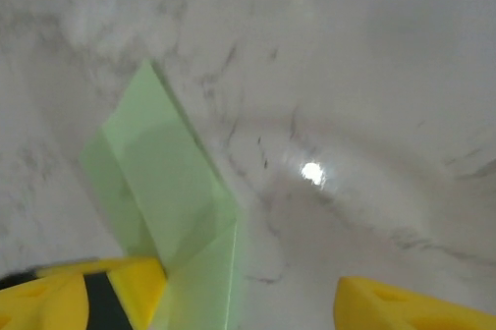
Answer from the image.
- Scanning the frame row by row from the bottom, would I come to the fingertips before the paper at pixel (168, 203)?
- yes
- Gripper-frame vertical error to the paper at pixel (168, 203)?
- down by 0.043 metres
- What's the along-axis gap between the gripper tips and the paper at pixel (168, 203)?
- 0.106 metres
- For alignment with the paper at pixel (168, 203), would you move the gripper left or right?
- left
